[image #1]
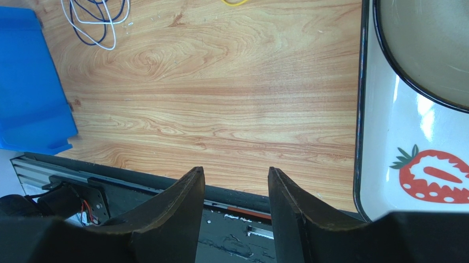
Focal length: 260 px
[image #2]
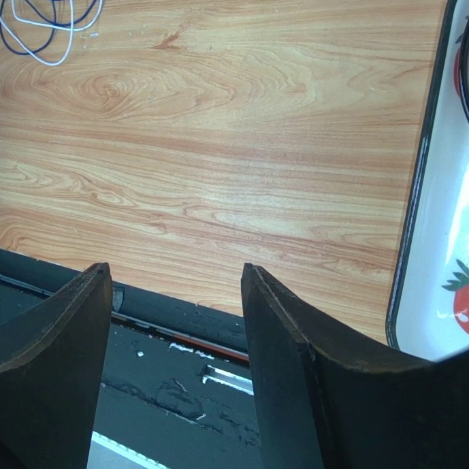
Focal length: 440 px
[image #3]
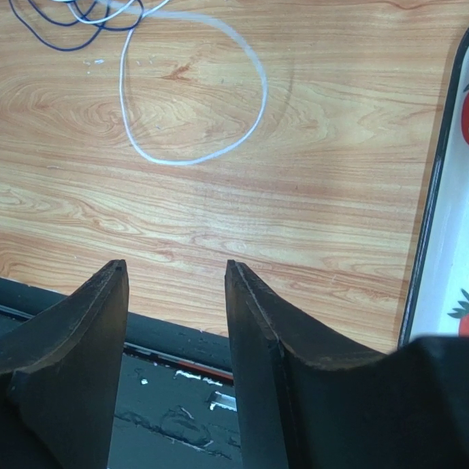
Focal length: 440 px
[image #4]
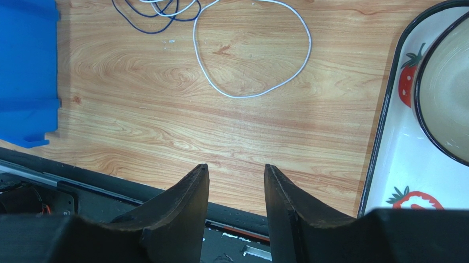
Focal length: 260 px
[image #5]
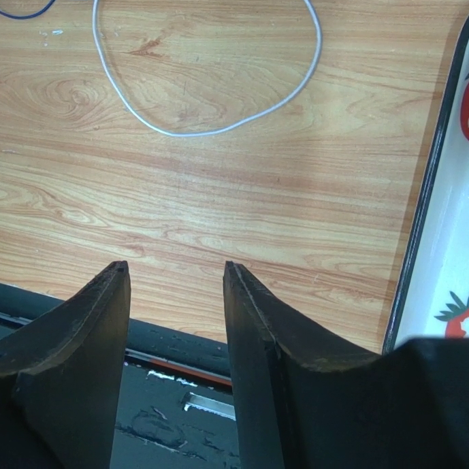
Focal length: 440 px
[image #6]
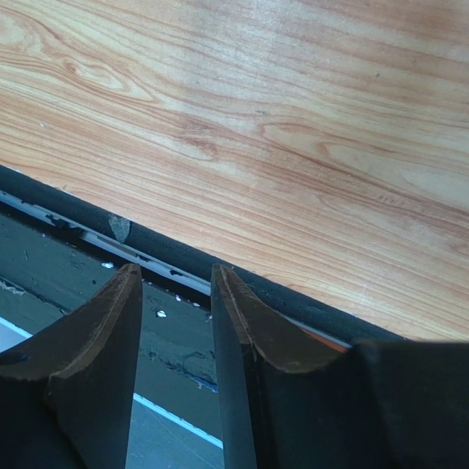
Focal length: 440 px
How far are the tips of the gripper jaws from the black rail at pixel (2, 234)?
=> 195mm
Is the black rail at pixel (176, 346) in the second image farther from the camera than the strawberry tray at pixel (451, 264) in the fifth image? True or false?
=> true
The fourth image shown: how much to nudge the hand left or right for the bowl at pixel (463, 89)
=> right by 206mm
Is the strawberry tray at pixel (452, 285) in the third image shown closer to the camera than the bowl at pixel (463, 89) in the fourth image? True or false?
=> false
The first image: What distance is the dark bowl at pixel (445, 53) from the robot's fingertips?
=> 148mm
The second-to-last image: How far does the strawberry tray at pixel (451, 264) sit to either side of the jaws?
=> right by 165mm
